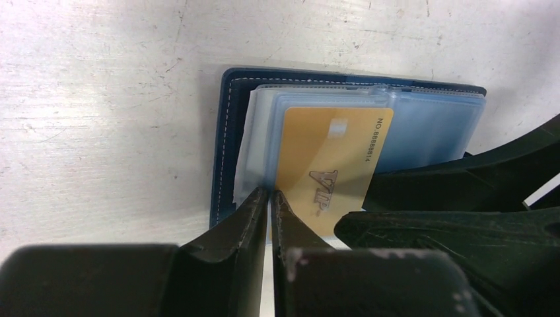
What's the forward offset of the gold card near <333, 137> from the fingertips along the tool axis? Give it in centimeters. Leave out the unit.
1.6

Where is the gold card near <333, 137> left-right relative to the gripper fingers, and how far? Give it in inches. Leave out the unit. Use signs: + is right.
1.2

